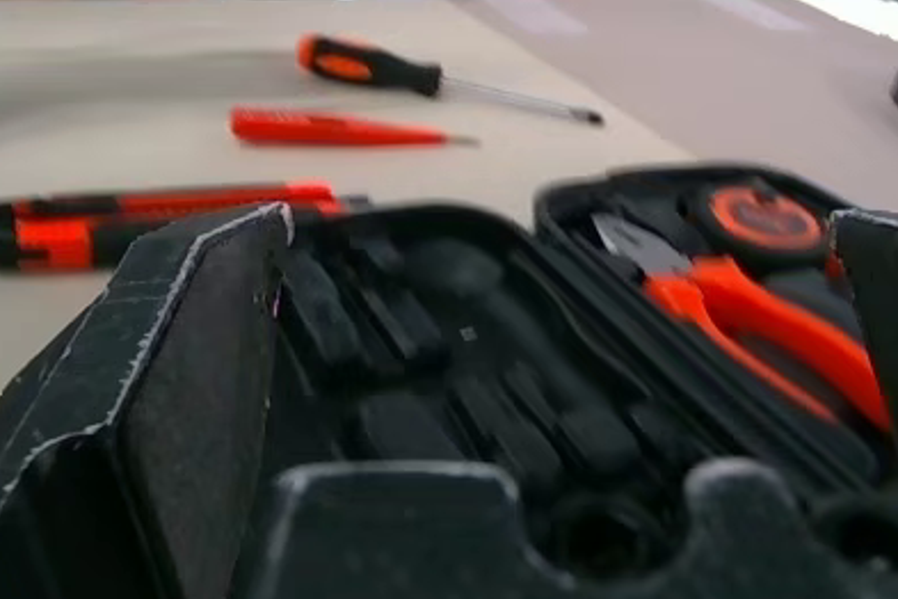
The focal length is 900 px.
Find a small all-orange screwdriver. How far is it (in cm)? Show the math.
Location: (257, 126)
Endpoints: (231, 124), (439, 131)
Apparent size = sqrt((439 - 231)^2 + (131 - 124)^2) = 208 px
Actual size ≈ 10.6 cm
Depth = focal length * actual size / apparent size = 900 * 10.6 / 208 = 45.9 cm
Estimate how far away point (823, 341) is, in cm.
28.8
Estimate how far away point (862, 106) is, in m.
0.66
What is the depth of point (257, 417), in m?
0.09
